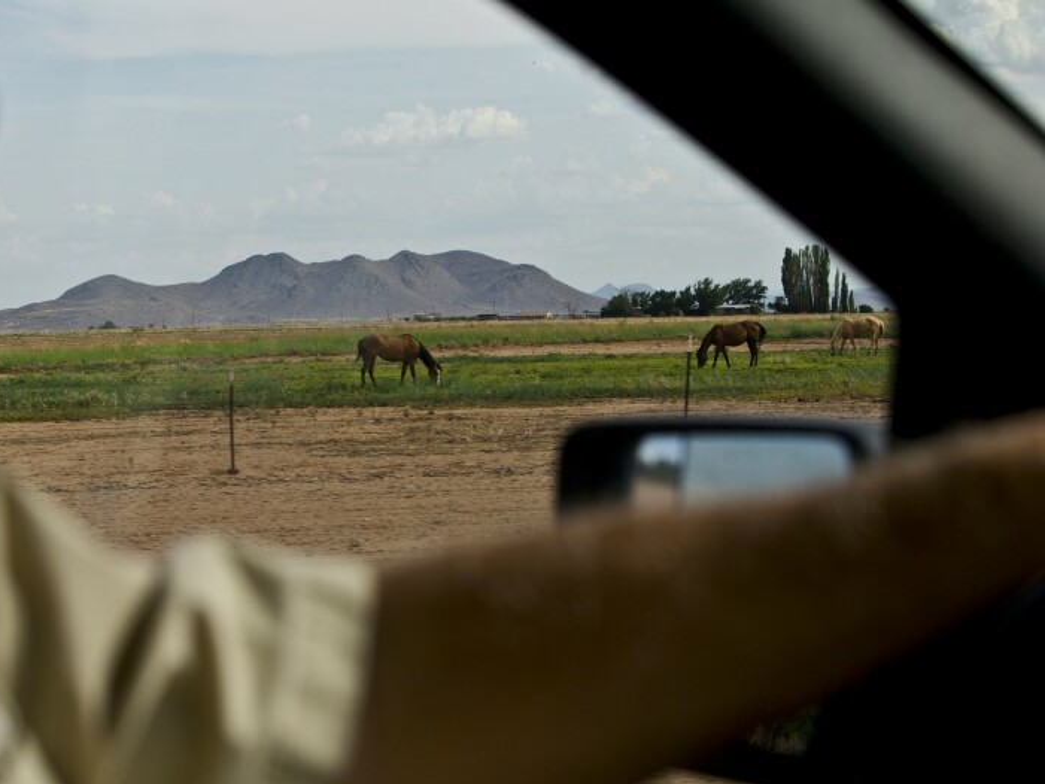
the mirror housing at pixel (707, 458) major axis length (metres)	0.24
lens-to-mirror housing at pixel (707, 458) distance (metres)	1.72
